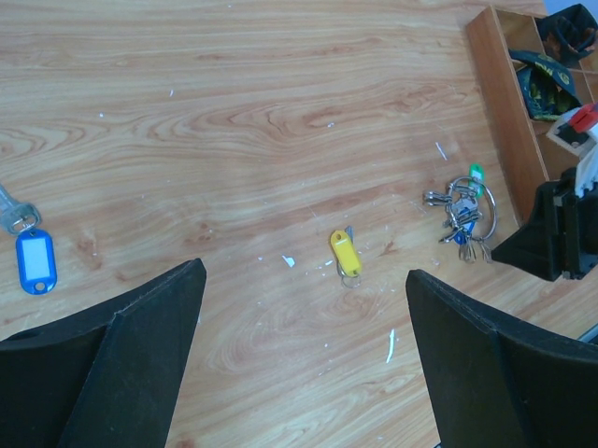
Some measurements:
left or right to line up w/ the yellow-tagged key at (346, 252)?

right

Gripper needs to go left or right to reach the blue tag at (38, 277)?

left

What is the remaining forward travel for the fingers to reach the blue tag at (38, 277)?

5.6 centimetres

